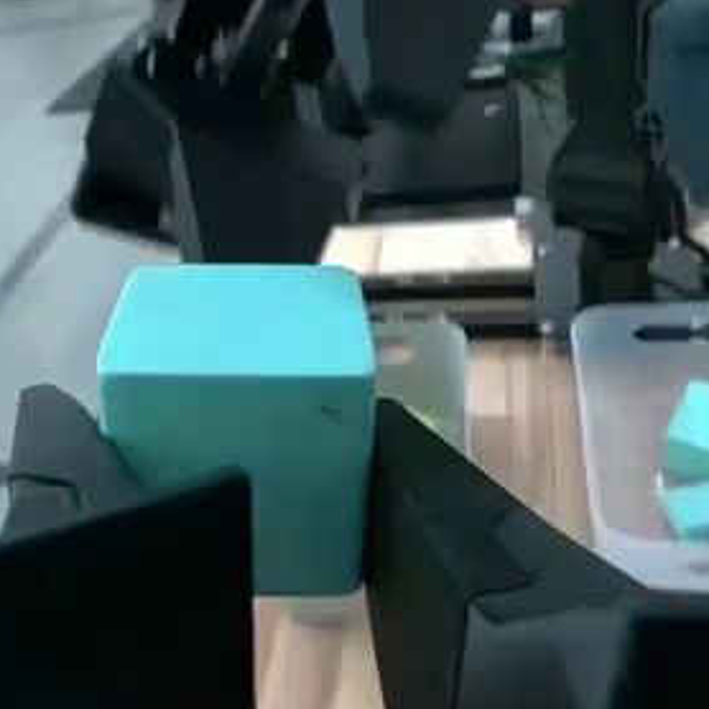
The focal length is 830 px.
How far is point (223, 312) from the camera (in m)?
0.10
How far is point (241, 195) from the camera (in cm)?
17.2
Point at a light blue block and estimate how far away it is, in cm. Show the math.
Pixel: (235, 360)
Edges: (105, 431), (371, 431)
Span in the image = 371 - 105 = 266 px
Physical span ≈ 2.9 cm
Depth = focal length * physical span / span in the image = 830 * 2.9 / 266 = 9.0 cm
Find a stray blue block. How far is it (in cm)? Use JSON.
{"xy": [705, 508], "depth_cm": 48.8}
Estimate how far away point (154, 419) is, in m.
0.09
